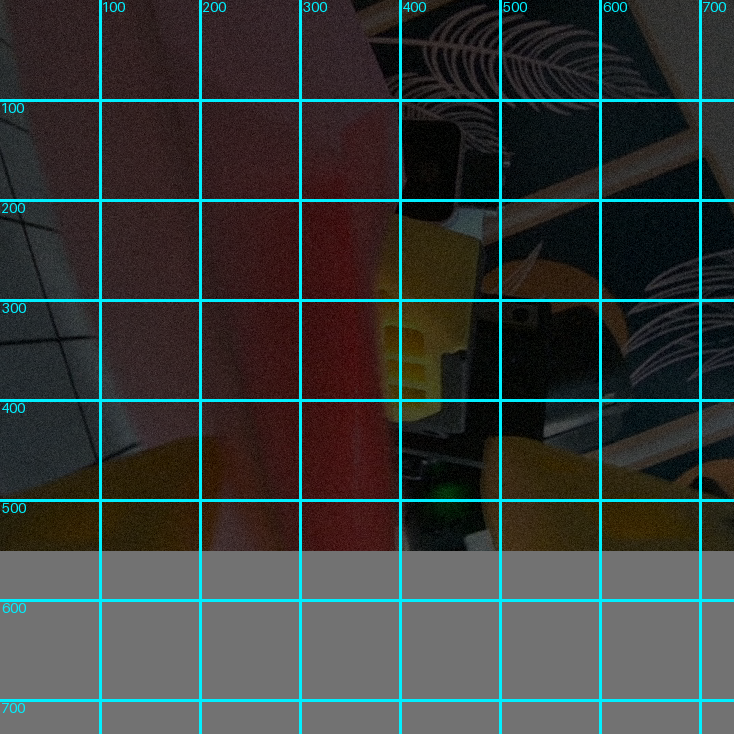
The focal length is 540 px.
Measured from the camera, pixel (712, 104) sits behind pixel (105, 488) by 666 mm.
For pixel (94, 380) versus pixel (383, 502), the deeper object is pixel (94, 380).
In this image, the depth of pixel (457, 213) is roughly 217 mm.
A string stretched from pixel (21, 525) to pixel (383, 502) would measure 58 mm.
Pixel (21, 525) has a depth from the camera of 62 mm.
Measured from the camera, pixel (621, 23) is 766 mm away.
